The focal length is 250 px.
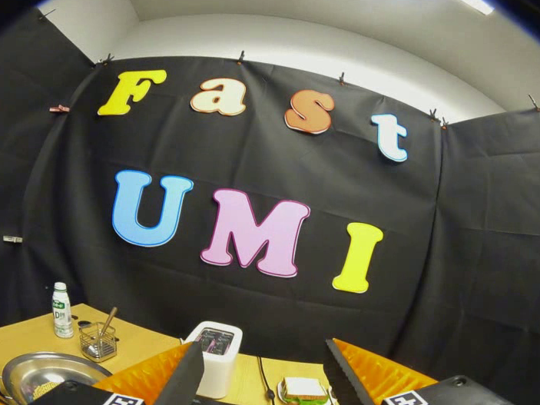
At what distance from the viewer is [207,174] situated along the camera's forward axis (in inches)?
36.25

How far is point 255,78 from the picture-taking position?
3.426 ft

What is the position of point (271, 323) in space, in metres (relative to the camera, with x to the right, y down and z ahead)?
(0.009, 0.510, 0.831)

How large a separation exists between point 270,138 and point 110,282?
922mm

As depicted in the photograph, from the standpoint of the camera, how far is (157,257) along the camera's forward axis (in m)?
0.846

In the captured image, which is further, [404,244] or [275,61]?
[275,61]

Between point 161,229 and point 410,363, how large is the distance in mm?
1241

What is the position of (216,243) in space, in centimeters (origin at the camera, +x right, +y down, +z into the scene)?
(-19.1, 16.7, 86.8)

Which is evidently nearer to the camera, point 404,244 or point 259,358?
point 259,358

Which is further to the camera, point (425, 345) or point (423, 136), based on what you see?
point (423, 136)

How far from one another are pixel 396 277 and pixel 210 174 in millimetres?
896

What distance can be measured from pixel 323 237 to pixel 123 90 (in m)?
1.170

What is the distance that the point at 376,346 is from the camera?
84.5 centimetres

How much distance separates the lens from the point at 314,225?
0.918 m

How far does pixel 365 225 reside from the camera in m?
0.941

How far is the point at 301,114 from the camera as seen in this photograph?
103.0 cm

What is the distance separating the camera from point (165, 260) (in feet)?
2.776

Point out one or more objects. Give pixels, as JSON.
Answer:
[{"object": "pot", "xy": [39, 374]}]
